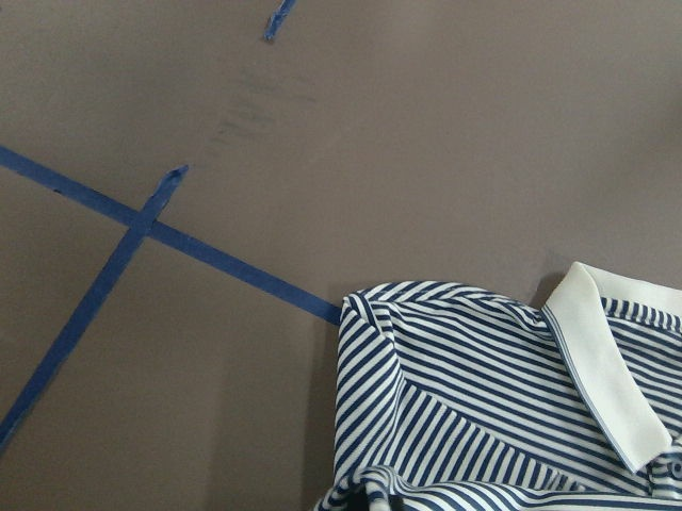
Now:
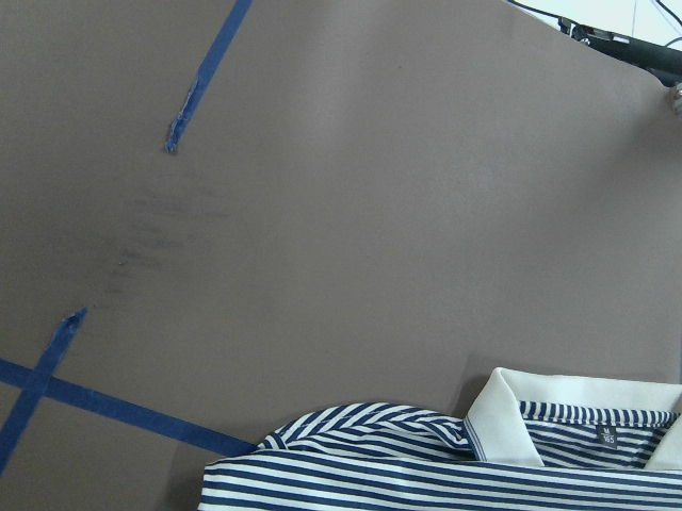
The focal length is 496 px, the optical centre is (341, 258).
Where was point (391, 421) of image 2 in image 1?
[468, 297]
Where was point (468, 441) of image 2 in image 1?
[546, 324]
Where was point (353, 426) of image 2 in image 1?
[429, 300]
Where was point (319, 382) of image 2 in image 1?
[397, 257]
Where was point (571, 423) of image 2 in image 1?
[655, 326]
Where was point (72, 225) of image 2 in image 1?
[179, 95]
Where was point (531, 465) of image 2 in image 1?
[611, 357]
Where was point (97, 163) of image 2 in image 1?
[203, 45]
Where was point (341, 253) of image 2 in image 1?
[423, 144]
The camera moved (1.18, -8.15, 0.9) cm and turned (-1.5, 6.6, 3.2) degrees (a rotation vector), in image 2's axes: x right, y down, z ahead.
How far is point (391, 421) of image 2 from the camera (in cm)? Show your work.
Match in image 1: (468, 297)
Lens distortion: small
Without the rotation = (468, 297) rotated by (1.5, -6.6, -3.2) degrees = (410, 278)
Parallax in y = 278 − 421 = -143 px
Pixels from centre = 278 − 258 = 20 px
Depth = (focal length × move down − pixels from centre × move ahead) ÷ parallax = (496 × (-8.15) − 20 × 0.9) ÷ (-143) = (-4042.4 − 18) ÷ (-143) = -4060.4 ÷ (-143) = 28.4 cm
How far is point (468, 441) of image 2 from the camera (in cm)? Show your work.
Match in image 1: (546, 324)
Lens distortion: small
Without the rotation = (546, 324) rotated by (1.5, -6.6, -3.2) degrees = (484, 299)
Parallax in y = 299 − 441 = -142 px
Pixels from centre = 299 − 258 = 41 px
Depth = (focal length × move down − pixels from centre × move ahead) ÷ parallax = (496 × (-8.15) − 41 × 0.9) ÷ (-142) = (-4042.4 − 36.9) ÷ (-142) = -4079.3 ÷ (-142) = 28.7 cm
